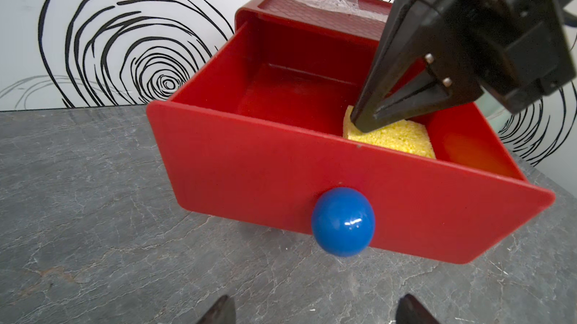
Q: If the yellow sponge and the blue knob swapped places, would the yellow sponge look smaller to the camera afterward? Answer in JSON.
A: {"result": "no"}
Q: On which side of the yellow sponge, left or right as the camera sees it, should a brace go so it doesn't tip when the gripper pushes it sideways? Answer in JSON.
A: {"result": "right"}
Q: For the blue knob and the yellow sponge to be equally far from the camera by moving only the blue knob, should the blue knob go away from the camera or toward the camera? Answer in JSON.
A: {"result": "away from the camera"}
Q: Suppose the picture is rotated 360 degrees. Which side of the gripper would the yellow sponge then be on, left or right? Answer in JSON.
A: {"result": "right"}
